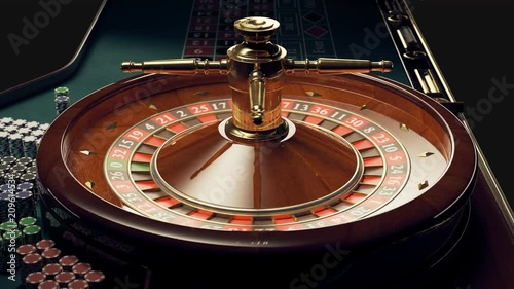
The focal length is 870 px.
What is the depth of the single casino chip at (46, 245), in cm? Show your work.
Endpoints: (36, 247), (53, 241)
Actual size ≈ 5.1 cm
Size in the image = √((53 - 36)² + (247 - 241)²) = 18 px
Depth = focal length · actual size / size in the image = 870 · 5.1 / 18 = 246.5 cm
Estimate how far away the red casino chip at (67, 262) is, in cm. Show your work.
Endpoints: (58, 261), (78, 261)
Actual size ≈ 5.4 cm
Size in the image = 78 - 58 = 20 px
Depth = focal length · actual size / size in the image = 870 · 5.4 / 20 = 234.9 cm
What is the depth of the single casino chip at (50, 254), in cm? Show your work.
Endpoints: (41, 254), (61, 254)
Actual size ≈ 5.4 cm
Size in the image = 61 - 41 = 20 px
Depth = focal length · actual size / size in the image = 870 · 5.4 / 20 = 234.9 cm
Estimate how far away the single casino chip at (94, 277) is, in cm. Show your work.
Endpoints: (83, 276), (105, 276)
Actual size ≈ 5.4 cm
Size in the image = 105 - 83 = 22 px
Depth = focal length · actual size / size in the image = 870 · 5.4 / 22 = 213.5 cm
